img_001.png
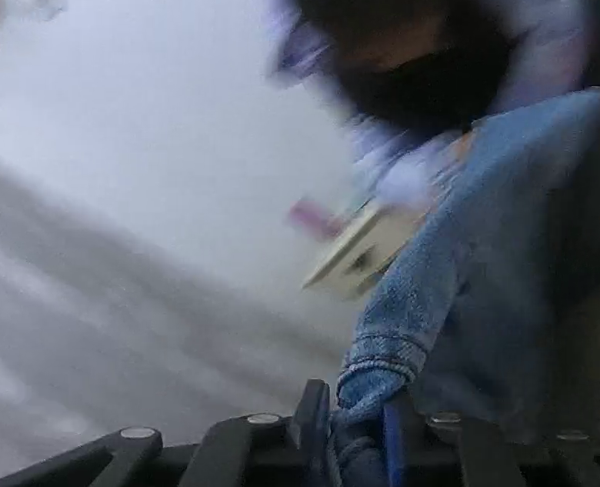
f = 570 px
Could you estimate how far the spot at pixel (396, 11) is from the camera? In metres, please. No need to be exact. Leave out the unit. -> 0.7
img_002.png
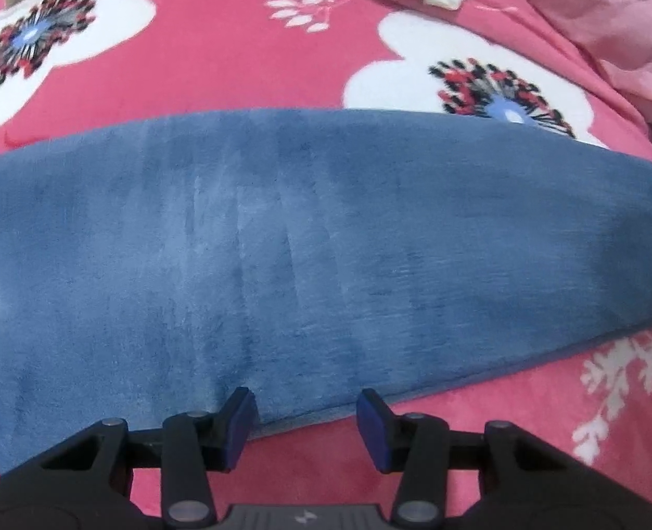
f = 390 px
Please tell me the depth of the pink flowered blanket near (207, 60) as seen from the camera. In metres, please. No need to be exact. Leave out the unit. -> 0.2
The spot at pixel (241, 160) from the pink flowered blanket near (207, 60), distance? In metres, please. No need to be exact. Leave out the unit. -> 0.1
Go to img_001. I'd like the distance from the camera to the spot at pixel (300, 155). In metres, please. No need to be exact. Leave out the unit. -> 1.7
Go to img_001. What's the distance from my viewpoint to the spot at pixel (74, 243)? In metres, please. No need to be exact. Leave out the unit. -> 1.8
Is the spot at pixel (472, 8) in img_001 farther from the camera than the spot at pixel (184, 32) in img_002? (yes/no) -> yes
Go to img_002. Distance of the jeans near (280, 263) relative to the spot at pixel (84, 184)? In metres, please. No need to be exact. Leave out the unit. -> 0.1
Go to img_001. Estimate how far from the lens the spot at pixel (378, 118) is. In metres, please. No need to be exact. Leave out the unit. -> 0.8
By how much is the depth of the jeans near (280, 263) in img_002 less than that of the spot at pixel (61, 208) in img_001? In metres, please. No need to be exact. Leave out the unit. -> 1.7
